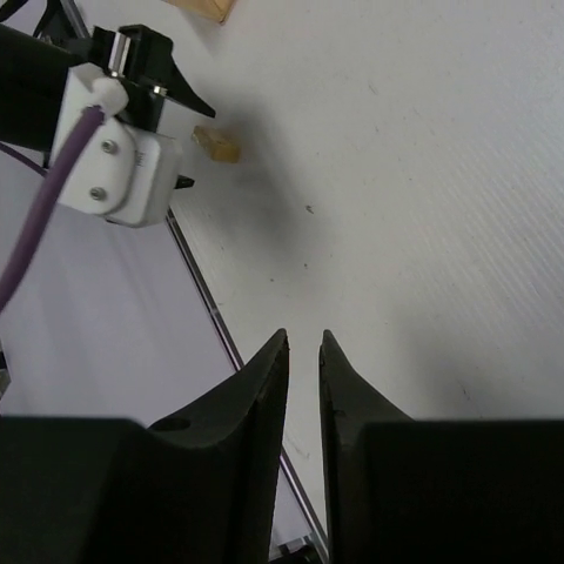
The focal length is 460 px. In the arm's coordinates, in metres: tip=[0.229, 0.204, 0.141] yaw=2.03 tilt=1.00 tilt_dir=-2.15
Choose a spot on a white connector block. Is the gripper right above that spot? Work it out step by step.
White connector block: at (112, 165)
Going straight down, the gripper lands at: (460, 305)
Error right in the picture ~ -0.090 m
Error up in the picture ~ 0.064 m
Picture right, in the arm's axes = (cos(yaw), sin(yaw)) = (cos(2.03), sin(2.03)) = (-0.443, 0.896)
Picture up, in the arm's axes = (-sin(yaw), cos(yaw)) = (-0.896, -0.443)
Move = error right * picture right + error up * picture up = -0.090 * (-0.443, 0.896) + 0.064 * (-0.896, -0.443) = (-0.017, -0.109) m
New position = tip + move = (0.229, 0.204) + (-0.017, -0.109) = (0.212, 0.095) m
Distance to move = sqrt((-0.017)**2 + (-0.109)**2) = 0.110 m
Lined up (within 0.02 m)? 0.110 >= 0.02, so no
